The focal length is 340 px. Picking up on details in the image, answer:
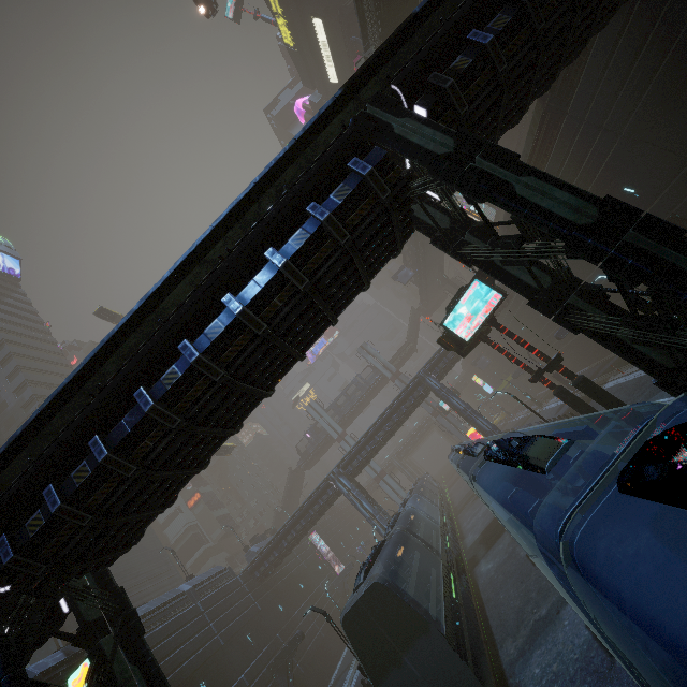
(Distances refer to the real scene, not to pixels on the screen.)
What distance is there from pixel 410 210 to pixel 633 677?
13.3 m

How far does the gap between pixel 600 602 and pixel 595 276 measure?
28543 millimetres

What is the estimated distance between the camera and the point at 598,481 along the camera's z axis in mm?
3619

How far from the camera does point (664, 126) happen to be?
15438 millimetres

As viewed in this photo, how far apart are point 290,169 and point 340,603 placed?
162 feet

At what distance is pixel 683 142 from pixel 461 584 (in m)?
23.5

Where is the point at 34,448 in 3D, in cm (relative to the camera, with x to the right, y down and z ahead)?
(-660, 224, 735)

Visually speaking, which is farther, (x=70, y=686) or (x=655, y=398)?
(x=655, y=398)

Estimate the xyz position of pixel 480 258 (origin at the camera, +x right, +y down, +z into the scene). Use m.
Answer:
(3.40, -2.12, 8.52)

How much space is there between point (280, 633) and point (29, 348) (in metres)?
53.6

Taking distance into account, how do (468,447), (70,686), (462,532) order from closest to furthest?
(70,686) < (468,447) < (462,532)

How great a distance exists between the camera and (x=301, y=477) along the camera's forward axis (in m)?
63.3

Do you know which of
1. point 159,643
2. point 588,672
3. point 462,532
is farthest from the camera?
point 462,532

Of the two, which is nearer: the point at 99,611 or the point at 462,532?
the point at 99,611

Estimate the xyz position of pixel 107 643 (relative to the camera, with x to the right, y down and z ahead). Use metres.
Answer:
(-5.92, 7.53, 8.62)

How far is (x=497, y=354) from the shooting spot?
54469 mm

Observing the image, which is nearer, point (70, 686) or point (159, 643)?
point (70, 686)

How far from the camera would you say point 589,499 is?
3594mm

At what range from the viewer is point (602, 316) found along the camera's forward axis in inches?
287

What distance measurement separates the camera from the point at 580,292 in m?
8.05

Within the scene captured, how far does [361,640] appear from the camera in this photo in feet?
37.7

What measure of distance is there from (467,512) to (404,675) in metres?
33.4

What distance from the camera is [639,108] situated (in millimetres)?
15422
